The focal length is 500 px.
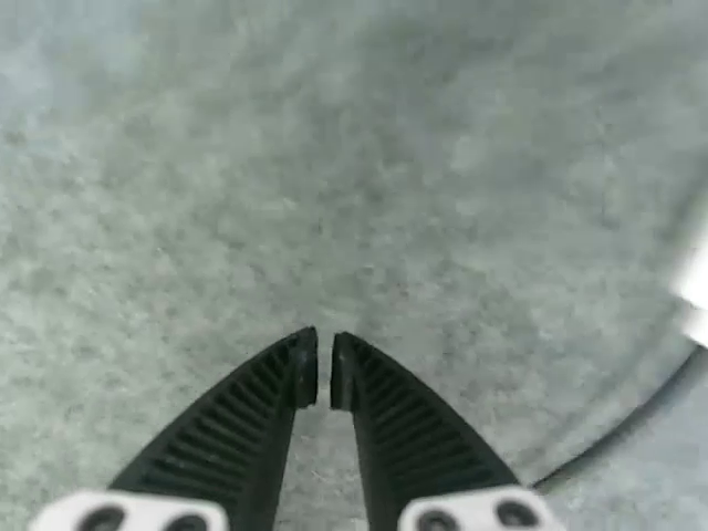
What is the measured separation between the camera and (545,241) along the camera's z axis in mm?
129

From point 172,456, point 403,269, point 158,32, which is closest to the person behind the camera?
point 172,456

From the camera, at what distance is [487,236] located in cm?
12.9

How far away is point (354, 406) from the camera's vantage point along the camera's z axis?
107mm

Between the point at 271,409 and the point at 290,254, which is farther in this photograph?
the point at 290,254

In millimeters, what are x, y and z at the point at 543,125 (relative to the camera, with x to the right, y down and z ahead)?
(46, -32, 119)

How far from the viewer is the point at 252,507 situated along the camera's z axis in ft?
0.262

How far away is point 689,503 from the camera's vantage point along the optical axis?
0.532 ft

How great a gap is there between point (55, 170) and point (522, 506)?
0.122 meters

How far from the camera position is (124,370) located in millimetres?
142

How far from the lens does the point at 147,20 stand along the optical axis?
0.110 metres

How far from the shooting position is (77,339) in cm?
13.8

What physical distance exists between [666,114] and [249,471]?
0.120 metres

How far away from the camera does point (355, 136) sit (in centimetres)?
11.9

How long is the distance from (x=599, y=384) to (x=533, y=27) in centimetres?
9.9

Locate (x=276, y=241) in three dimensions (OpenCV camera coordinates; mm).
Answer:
(-19, -5, 129)

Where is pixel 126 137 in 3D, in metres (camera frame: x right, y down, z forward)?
(-0.052, -0.029, 0.119)

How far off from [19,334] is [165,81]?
0.267ft

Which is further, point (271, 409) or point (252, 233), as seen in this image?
point (252, 233)

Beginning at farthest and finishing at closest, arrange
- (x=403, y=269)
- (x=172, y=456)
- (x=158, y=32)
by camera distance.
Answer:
(x=403, y=269) → (x=158, y=32) → (x=172, y=456)

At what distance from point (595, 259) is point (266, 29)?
0.099 meters

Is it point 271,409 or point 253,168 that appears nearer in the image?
point 271,409

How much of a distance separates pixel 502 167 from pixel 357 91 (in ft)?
0.130
